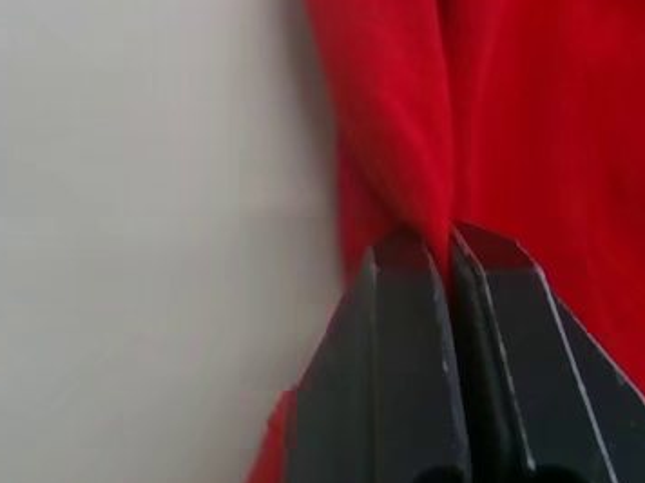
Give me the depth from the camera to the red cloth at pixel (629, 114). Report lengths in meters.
Looks like 0.127 m.
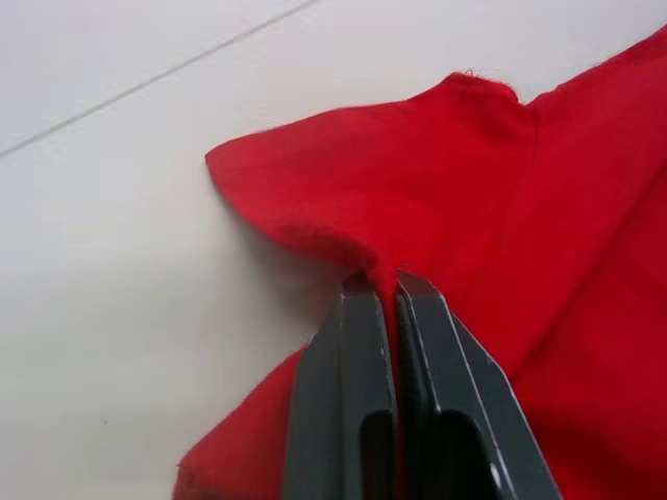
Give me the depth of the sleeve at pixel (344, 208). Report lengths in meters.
Looks like 0.117 m.
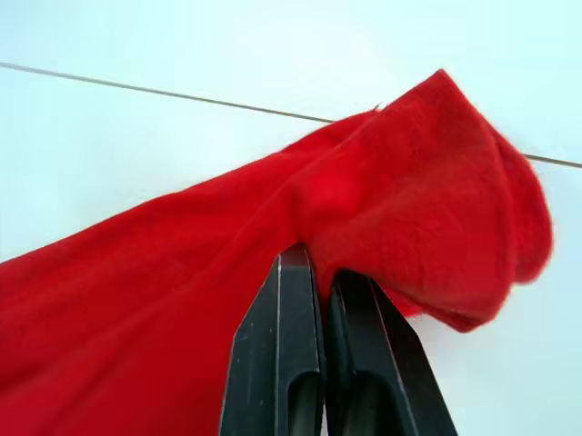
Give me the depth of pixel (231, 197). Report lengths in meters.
Looks like 0.157 m.
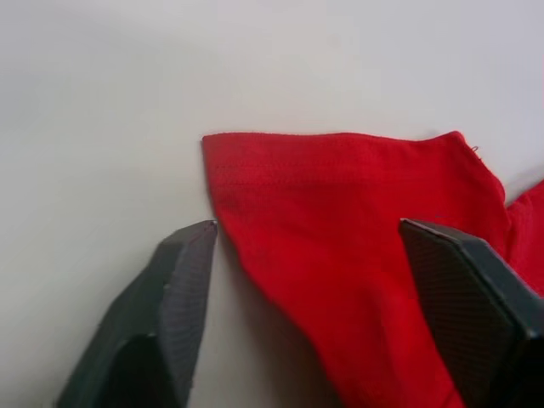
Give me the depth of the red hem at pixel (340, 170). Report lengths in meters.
Looks like 0.120 m.
